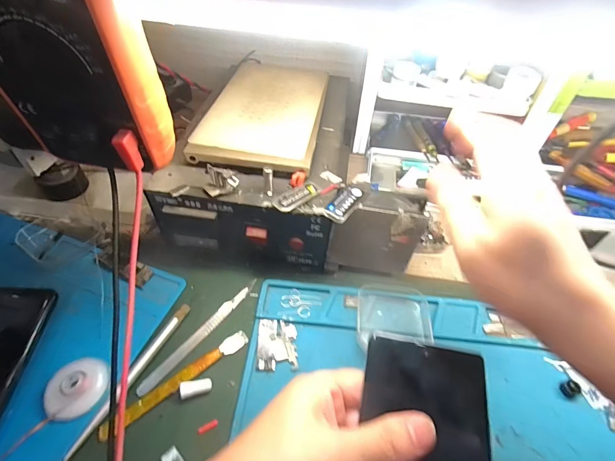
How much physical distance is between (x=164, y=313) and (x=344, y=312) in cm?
16.3

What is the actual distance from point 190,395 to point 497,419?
236 millimetres

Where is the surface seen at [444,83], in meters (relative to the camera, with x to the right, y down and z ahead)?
(0.164, -0.176, 0.401)

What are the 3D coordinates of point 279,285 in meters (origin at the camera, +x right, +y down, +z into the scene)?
(-0.027, 0.053, 0.322)

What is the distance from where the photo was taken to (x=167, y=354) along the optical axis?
0.912 ft

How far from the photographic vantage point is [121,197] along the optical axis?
0.359m

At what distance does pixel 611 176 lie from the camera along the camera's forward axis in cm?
43.0

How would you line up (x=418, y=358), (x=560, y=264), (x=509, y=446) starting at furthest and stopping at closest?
(x=509, y=446) → (x=418, y=358) → (x=560, y=264)

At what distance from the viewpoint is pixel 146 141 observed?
20.4cm

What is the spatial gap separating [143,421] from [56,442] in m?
0.055

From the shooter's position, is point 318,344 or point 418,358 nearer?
point 418,358

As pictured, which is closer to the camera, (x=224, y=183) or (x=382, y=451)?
(x=382, y=451)

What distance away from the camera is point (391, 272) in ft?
1.112

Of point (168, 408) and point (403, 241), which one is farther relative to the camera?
point (403, 241)

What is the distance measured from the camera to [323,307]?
310 mm

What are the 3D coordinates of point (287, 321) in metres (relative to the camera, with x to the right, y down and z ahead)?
(-0.018, 0.081, 0.298)

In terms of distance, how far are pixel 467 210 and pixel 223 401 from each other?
223 mm

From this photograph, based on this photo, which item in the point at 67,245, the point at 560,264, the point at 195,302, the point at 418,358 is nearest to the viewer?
the point at 560,264

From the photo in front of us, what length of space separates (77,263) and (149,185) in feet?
0.402

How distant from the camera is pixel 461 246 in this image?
0.617 feet

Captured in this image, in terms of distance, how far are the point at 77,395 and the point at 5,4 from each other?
247 millimetres

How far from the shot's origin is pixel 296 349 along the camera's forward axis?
0.284 metres

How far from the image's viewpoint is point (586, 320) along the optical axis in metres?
0.153
